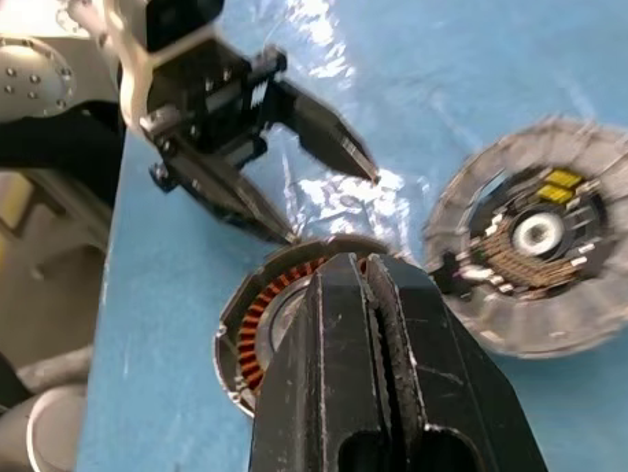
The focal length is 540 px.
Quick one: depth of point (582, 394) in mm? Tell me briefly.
Roughly 218 millimeters.
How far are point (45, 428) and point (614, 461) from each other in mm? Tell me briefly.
Roughly 364 millimeters in a straight line.
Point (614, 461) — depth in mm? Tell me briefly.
200 millimeters, roughly.
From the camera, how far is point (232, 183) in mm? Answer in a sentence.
It's 227 millimeters away.
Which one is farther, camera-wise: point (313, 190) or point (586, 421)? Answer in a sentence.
Point (313, 190) is farther.
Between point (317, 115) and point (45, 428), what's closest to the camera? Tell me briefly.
Looks like point (317, 115).
